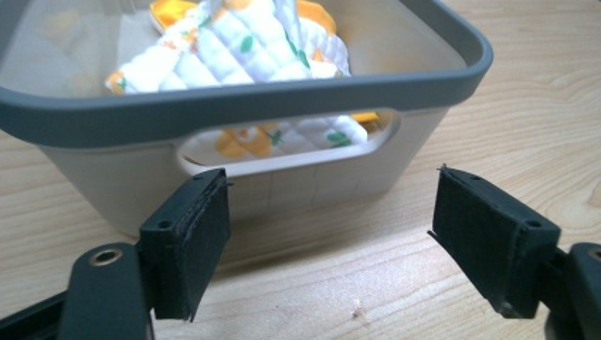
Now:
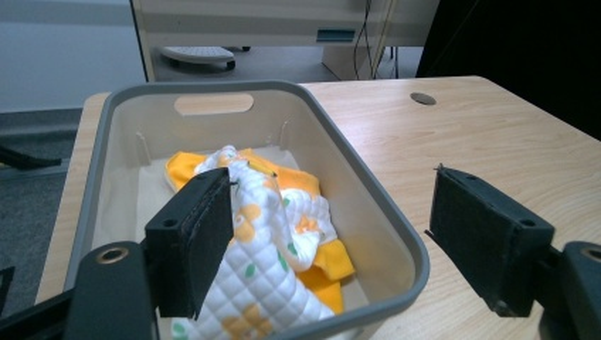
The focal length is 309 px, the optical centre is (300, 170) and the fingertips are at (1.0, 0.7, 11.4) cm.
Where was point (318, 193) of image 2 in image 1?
[335, 33]
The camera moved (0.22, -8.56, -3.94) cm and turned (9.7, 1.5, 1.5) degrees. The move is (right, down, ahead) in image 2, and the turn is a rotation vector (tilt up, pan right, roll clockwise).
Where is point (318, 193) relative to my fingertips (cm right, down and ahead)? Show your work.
In image 1: (335, 33)
Lens distortion: small
Without the rotation = (335, 33) rotated by (-9.7, -1.5, -1.5) degrees = (322, 91)
Parallax in y = 91 − 193 = -102 px
Pixels from centre = 91 − 170 = -79 px
Depth = (focal length × move down − pixels from centre × move ahead) ÷ parallax = (309 × (-8.56) − (-79) × (-3.94)) ÷ (-102) = (-2645.04 − 311.26) ÷ (-102) = -2956.3 ÷ (-102) = 29.0 cm
Right of the camera = (x − centre x) × depth ÷ focal length = (318 − 300) × 29.0 ÷ 309 = 1.7 cm
Down from the camera = (y − centre y) × depth ÷ focal length = (193 − 170) × 29.0 ÷ 309 = 2.2 cm
Offset = (right, down, depth) − fingertips = (1.7, 2.2, 29.0) − (1.0, 0.7, 11.4) = (0.7, 1.5, 17.6) cm
If I closed now, would that point be between the fingertips? no
